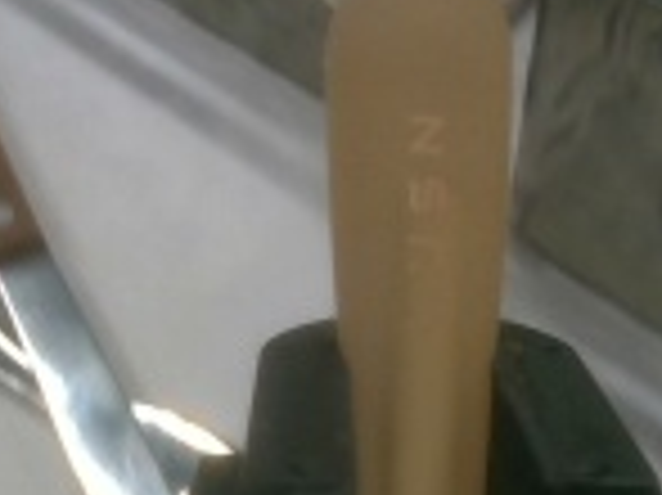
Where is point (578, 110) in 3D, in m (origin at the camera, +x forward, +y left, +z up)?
(0.172, -0.043, 0.023)

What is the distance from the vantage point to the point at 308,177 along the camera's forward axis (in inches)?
8.93

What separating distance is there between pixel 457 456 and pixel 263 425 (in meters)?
0.016

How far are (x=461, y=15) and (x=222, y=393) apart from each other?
0.131m

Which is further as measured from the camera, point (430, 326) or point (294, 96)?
point (294, 96)

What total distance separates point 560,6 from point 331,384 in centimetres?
9.6

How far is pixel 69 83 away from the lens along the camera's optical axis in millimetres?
247

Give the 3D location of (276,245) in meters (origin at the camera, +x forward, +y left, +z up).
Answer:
(0.216, 0.012, 0.000)

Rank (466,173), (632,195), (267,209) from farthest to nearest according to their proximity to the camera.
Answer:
(267,209) → (632,195) → (466,173)

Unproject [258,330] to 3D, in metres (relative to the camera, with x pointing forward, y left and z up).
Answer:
(0.204, 0.015, -0.018)

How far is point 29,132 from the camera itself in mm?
238

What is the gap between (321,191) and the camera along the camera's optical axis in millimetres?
224

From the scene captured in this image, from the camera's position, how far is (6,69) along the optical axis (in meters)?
0.251

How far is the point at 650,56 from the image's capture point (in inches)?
6.00

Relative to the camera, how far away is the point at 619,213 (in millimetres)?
182

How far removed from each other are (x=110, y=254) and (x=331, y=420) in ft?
0.476

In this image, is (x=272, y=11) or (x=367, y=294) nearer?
(x=367, y=294)

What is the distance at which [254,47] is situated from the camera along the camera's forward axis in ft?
0.797

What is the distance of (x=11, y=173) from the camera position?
8.59 inches

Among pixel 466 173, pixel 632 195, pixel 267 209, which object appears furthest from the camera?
pixel 267 209

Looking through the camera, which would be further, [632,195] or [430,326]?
[632,195]

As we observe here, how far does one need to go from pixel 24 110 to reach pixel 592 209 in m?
0.139

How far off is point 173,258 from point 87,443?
4.6 centimetres
